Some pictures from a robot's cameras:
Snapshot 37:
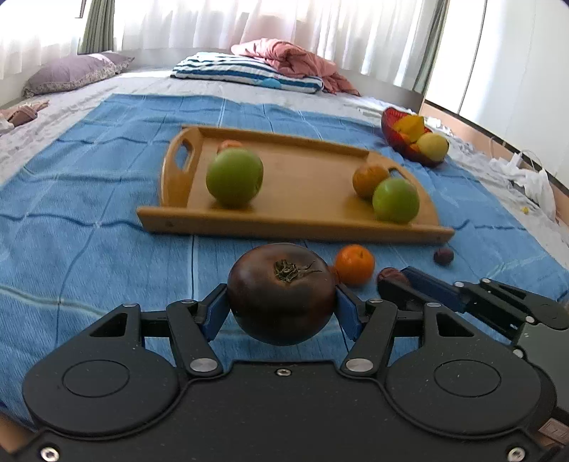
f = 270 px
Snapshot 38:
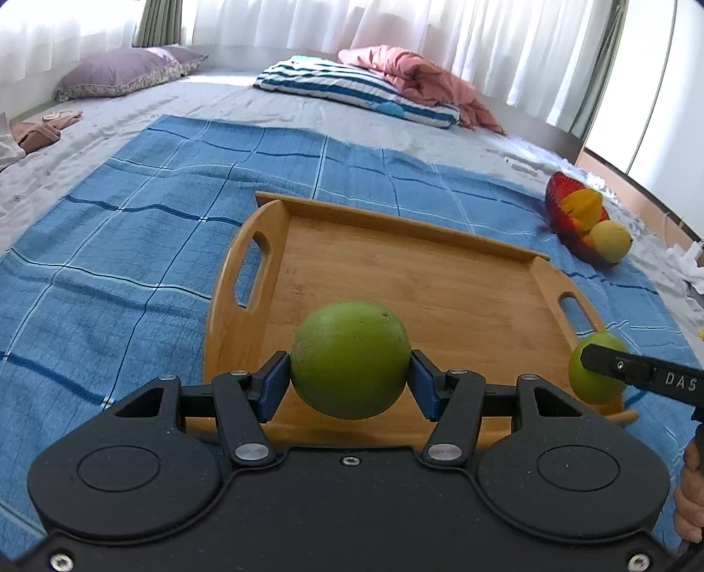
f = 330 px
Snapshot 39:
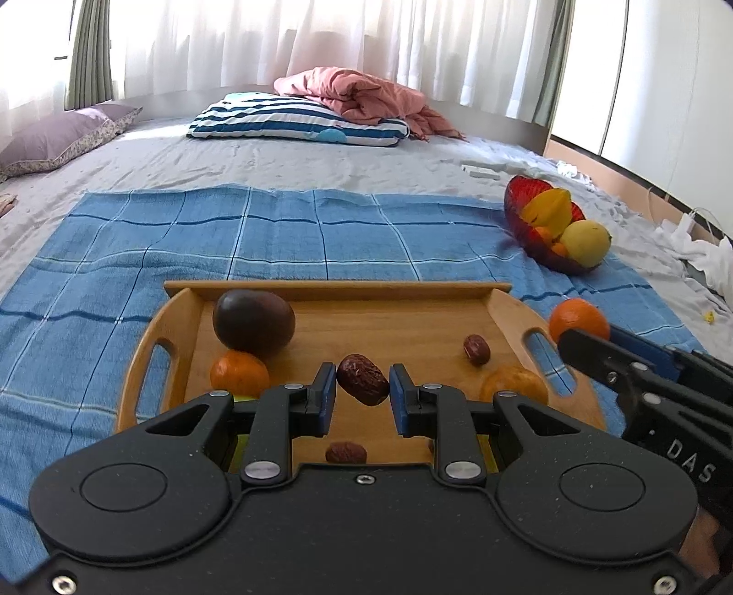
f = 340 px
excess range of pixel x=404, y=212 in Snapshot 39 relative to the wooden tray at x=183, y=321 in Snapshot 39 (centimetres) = 28.3
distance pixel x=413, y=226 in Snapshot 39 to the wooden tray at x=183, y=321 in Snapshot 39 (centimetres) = 36.0
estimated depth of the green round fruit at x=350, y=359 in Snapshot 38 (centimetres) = 12.5
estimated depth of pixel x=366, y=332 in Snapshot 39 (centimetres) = 30.5
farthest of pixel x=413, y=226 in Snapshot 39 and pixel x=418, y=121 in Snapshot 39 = pixel x=418, y=121 in Snapshot 39
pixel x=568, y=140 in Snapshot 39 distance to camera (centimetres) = 132.7
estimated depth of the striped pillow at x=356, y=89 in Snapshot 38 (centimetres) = 92.8
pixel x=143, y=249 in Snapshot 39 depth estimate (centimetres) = 33.9
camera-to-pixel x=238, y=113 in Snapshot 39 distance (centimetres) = 92.0
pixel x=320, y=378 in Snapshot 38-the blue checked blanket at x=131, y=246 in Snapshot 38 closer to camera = pixel x=320, y=378 in Snapshot 38
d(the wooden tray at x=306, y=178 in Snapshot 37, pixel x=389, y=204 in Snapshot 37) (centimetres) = 12.6
